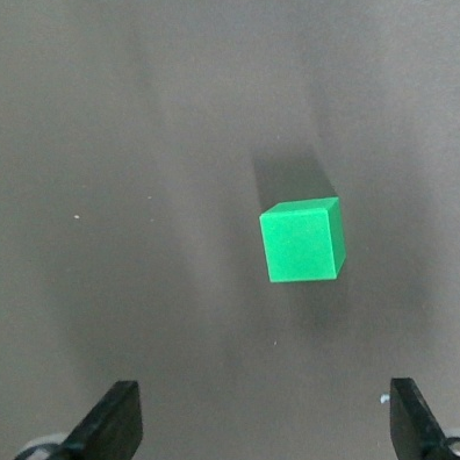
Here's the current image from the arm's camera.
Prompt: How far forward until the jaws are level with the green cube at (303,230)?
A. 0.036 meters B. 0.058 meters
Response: B

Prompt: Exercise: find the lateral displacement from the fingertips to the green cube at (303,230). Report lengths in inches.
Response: right: 0.6 inches

